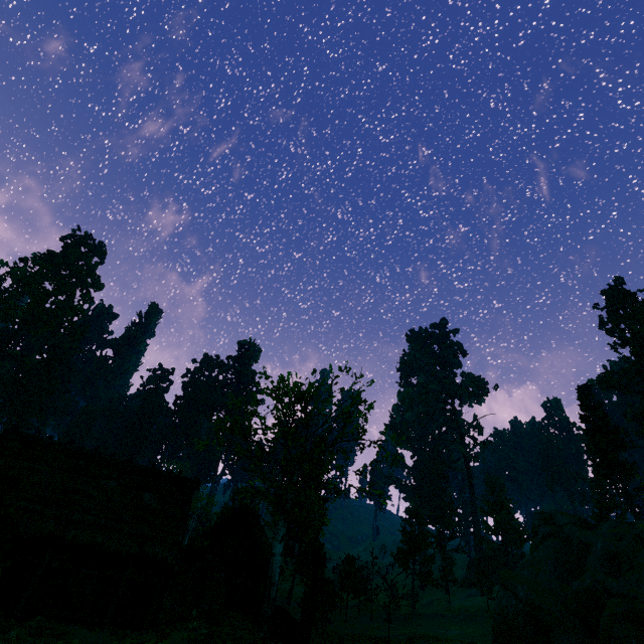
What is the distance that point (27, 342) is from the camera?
76.6 metres

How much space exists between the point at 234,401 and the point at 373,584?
67.2 m

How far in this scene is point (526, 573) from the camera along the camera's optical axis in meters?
33.2

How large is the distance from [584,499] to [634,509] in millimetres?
44897

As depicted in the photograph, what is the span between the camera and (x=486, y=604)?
41.6 meters

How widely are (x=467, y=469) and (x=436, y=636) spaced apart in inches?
1922

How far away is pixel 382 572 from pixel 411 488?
18681 mm

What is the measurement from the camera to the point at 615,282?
61.0 meters

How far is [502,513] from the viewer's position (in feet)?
178

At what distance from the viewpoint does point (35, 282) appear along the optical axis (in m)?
64.2

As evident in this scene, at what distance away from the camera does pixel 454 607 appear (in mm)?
39938

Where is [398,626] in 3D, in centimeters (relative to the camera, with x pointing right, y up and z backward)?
(868, -3433, -3631)

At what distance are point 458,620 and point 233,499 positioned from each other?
122 ft

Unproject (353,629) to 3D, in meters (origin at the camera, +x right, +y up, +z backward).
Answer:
(3.20, -31.00, -32.47)

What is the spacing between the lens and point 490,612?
121ft

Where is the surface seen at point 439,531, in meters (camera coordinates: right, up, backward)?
(22.48, -40.23, -61.75)

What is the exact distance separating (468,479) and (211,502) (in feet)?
177

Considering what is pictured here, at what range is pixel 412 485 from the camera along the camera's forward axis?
250 feet
